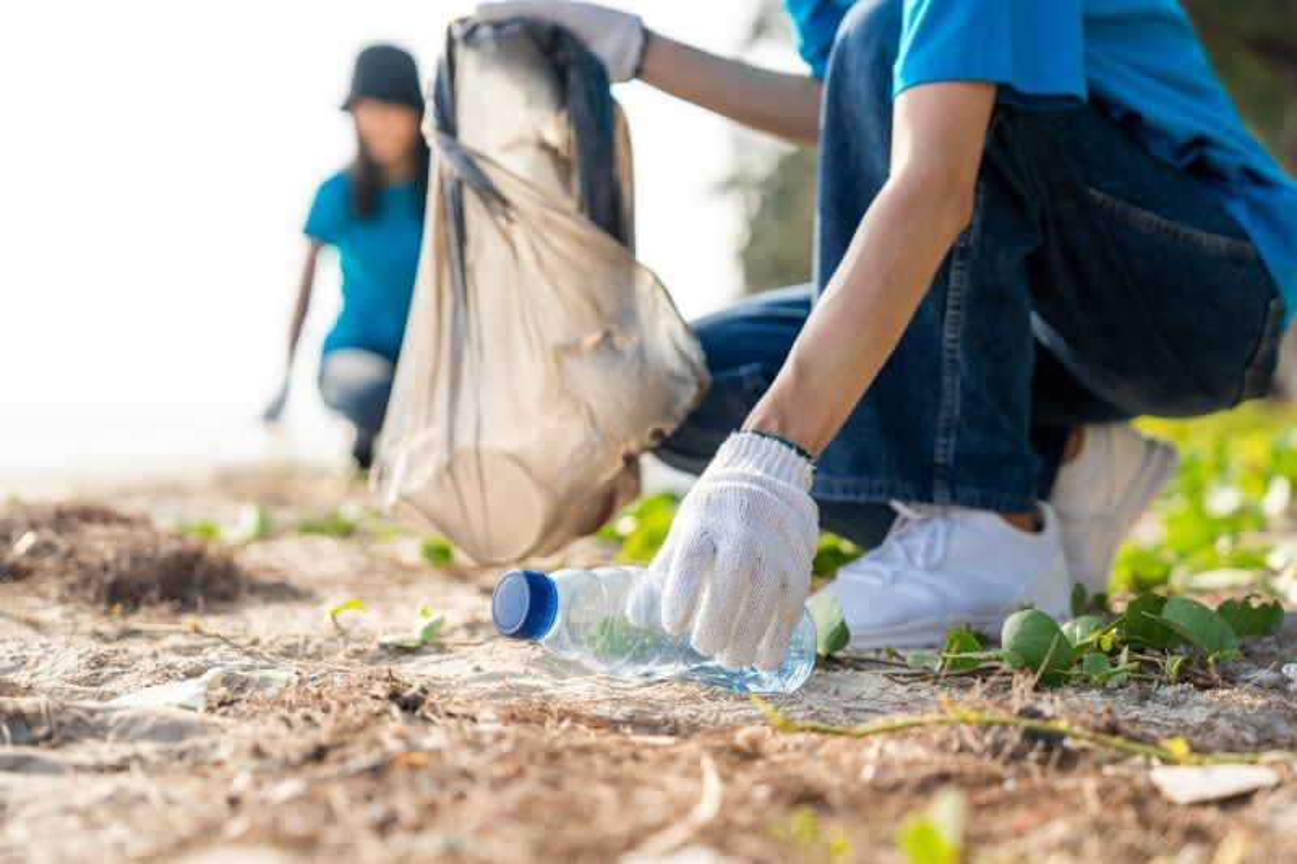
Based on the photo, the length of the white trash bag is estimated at 46cm.
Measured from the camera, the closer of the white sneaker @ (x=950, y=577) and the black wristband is the black wristband.
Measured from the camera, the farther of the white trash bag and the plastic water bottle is the white trash bag.
